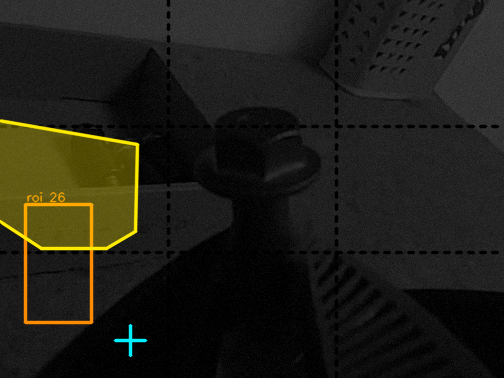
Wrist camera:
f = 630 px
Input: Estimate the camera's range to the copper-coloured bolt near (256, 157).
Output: 0.113 m
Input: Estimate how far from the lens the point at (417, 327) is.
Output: 0.097 m
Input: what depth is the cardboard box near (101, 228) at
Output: 0.301 m
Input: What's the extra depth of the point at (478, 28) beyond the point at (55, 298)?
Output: 0.474 m
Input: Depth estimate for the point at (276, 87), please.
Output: 0.584 m
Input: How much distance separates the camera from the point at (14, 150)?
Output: 0.361 m
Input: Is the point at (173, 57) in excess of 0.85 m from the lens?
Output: no
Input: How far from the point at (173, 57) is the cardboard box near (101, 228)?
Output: 0.275 m
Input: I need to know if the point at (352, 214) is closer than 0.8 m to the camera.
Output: yes
